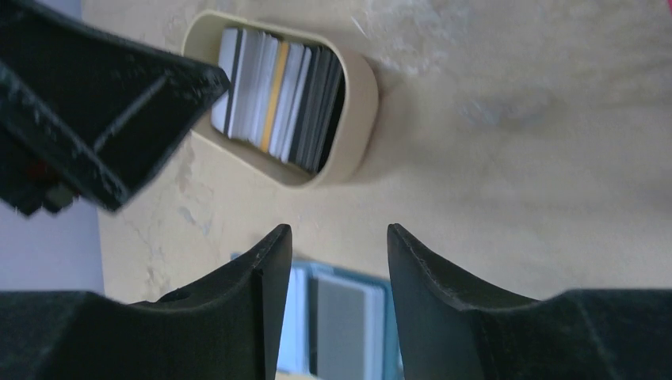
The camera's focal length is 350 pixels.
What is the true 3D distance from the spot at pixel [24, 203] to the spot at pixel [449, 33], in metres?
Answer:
Estimated: 0.222 m.
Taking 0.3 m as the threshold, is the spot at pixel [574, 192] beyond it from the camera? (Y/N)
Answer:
N
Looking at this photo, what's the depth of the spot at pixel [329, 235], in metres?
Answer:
Depth: 0.276 m.
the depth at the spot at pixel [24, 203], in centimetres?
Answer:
I'd say 12.7 cm.
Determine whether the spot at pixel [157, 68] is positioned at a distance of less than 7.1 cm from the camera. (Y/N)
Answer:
N
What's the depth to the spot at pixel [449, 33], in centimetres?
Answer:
20.4 cm from the camera.
